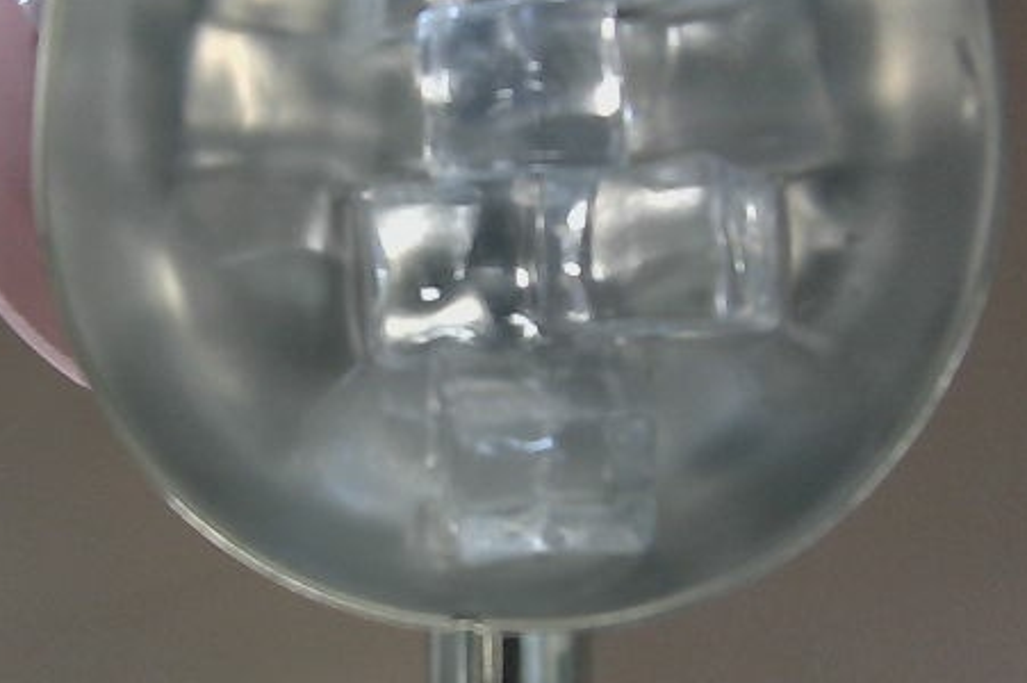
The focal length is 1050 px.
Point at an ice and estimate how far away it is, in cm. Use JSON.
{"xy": [540, 438], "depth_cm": 10.5}
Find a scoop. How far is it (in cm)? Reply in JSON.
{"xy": [404, 249], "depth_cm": 11.1}
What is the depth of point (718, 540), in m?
0.101
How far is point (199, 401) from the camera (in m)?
0.105
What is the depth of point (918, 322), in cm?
10.3
